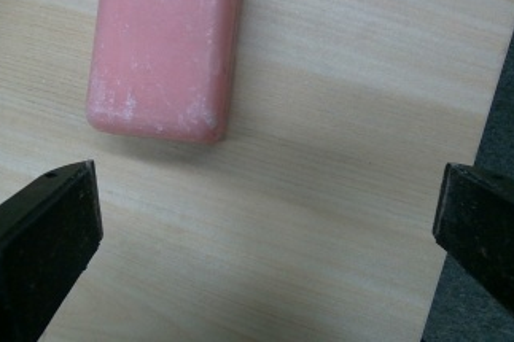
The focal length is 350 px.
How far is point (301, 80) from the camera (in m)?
0.150
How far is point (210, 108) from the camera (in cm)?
12.7
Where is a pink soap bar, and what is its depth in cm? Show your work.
Location: (163, 59)
Edges: (96, 38), (233, 53)
Size in the image = sqrt((233 - 96)^2 + (53 - 38)^2) = 138 px
True size: about 5.2 cm
Depth = focal length * true size / size in the image = 350 * 5.2 / 138 = 13.2 cm
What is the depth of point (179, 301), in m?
0.156
